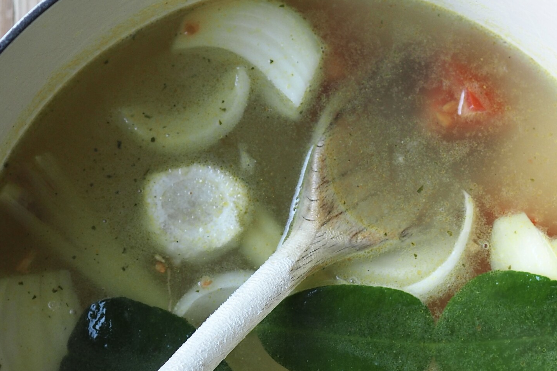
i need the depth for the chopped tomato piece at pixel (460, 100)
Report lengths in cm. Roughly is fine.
The chopped tomato piece at pixel (460, 100) sits about 43 cm away.
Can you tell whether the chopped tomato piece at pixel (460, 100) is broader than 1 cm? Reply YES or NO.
YES.
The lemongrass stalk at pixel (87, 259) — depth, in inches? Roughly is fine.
The lemongrass stalk at pixel (87, 259) sits about 17 in away.
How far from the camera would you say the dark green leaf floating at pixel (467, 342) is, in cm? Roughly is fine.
42 cm, roughly.
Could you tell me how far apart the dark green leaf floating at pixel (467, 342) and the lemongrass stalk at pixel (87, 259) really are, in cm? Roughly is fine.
roughly 13 cm
